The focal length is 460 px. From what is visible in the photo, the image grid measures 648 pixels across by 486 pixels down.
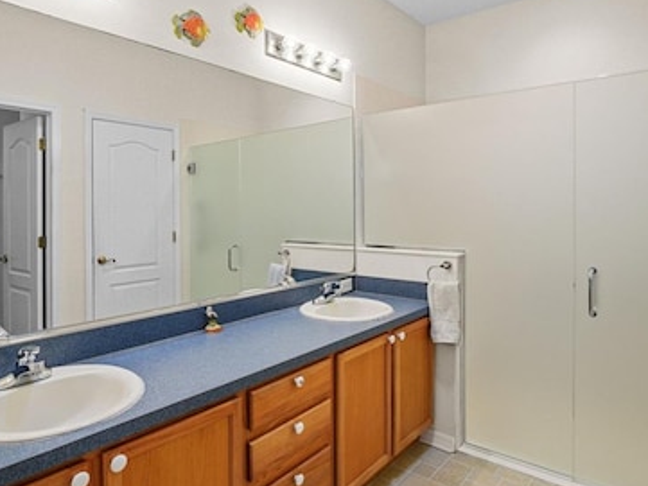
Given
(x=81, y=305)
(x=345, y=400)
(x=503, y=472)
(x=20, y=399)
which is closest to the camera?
(x=20, y=399)

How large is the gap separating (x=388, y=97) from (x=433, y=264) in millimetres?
1217

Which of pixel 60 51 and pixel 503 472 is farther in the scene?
pixel 503 472

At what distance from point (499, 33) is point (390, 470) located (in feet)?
9.06

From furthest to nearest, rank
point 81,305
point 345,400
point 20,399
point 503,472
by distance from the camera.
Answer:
point 503,472, point 345,400, point 81,305, point 20,399

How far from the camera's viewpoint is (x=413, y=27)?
3247mm

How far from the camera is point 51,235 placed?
1.50 m

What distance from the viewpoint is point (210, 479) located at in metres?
1.39

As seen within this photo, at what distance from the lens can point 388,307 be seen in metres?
2.40

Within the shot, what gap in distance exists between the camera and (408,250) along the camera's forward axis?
2674 mm

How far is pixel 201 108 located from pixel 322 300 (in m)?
1.12

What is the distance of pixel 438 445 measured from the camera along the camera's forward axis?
103 inches

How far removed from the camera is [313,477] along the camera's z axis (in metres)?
1.78

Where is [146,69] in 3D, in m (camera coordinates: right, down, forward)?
(-0.68, -0.67, 1.71)

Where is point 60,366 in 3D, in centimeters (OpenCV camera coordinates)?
(-84, 39, 149)

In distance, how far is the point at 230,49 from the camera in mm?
2030

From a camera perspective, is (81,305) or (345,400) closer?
(81,305)

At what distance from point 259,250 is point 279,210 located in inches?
10.5

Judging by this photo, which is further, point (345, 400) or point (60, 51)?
point (345, 400)

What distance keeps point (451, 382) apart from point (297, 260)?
3.52 ft

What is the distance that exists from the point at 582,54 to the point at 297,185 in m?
1.92

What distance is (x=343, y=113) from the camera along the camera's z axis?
108 inches

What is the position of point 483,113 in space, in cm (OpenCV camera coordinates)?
(84, -69, 241)
